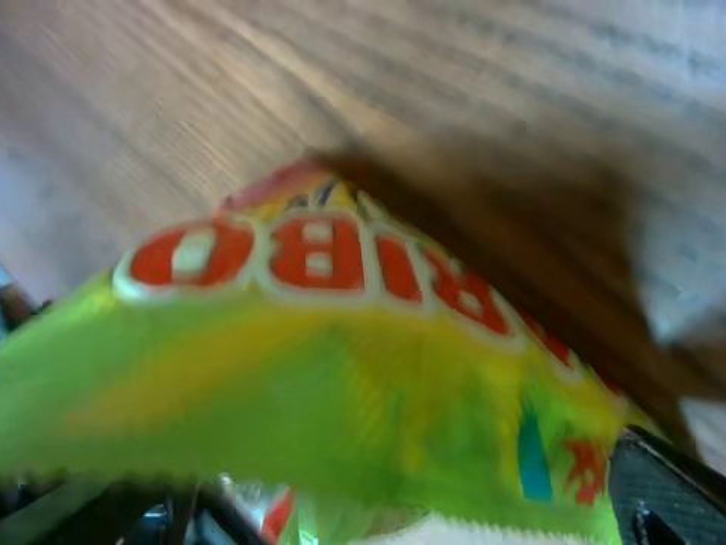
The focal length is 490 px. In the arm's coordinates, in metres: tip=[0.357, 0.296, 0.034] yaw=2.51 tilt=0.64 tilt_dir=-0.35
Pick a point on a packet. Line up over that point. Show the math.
Packet: at (289, 353)
Where the gripper would land: (493, 339)
Error right in the picture ≈ -0.009 m
Error up in the picture ≈ 0.032 m (measured in the arm's xy plane; from this camera angle, the point appears below the landing spot)
Picture right, in the arm's axes = (cos(yaw), sin(yaw)) = (cos(2.51), sin(2.51)) = (-0.807, 0.590)
Picture up, in the arm's axes = (-sin(yaw), cos(yaw)) = (-0.590, -0.807)
Move = error right × picture right + error up × picture up = -0.009 × (-0.807, 0.590) + 0.032 × (-0.590, -0.807) = (-0.012, -0.031) m
New position = tip + move = (0.357, 0.296) + (-0.012, -0.031) = (0.345, 0.265) m
Length of the move = √((-0.012)² + (-0.031)²) = 0.033 m
Lined up to begin with (within 0.02 m)? 0.033 ≥ 0.02, so no
